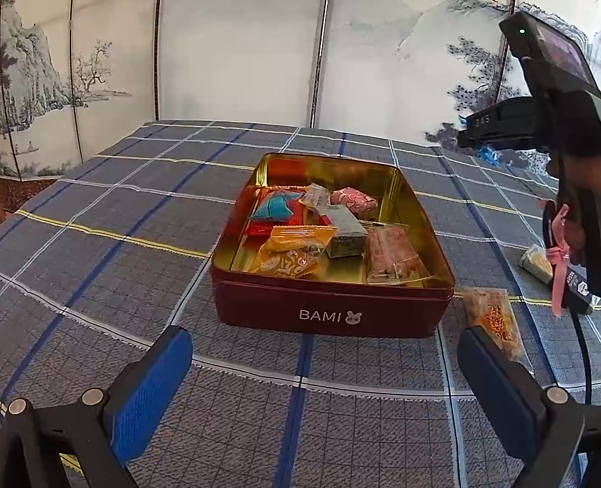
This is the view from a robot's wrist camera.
Point <382, 10> lies at roughly 24.6 in from the camera.
The image puts point <500, 214> at a depth of 16.6 in.
From the lens, point <112, 9> is about 27.2 in away.
Between point <305, 234> and point <368, 291>, the one that comes first in depth is point <368, 291>.
The estimated depth of point <442, 157> from the camera is 24.2 in.
The camera sees point <103, 185> at a depth of 16.0 in.
